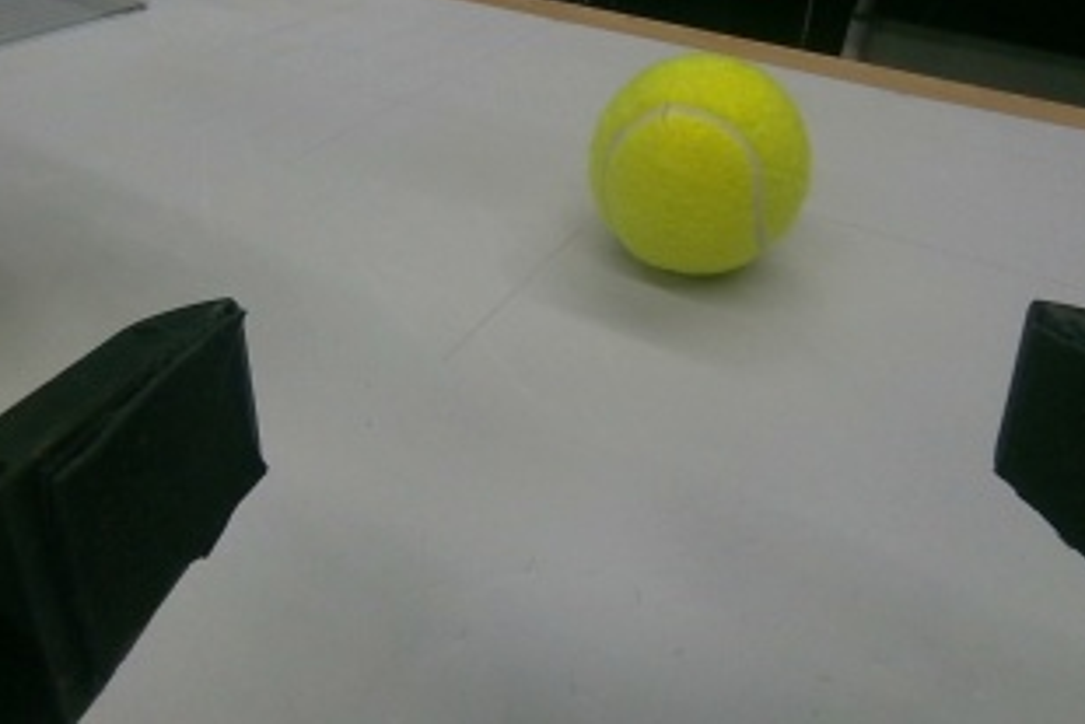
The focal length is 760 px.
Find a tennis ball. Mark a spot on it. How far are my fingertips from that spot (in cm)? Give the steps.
Where the fingertips would meet: at (622, 348), depth ≈ 11.2 cm
Tennis ball: at (701, 152), depth ≈ 20.6 cm
Ahead = object depth - fingertip depth = 20.6 - 11.2 = 9.4 cm
Right of the fingertips ≈ 2.9 cm
Down from the fingertips ≈ -4.7 cm
Total distance = sqrt(ahead^2 + right^2 + down^2) = sqrt(9.4^2 + 2.9^2 + (-4.7)^2) = 10.9 cm
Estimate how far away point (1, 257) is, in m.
0.236
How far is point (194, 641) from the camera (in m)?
0.143
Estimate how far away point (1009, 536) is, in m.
0.172
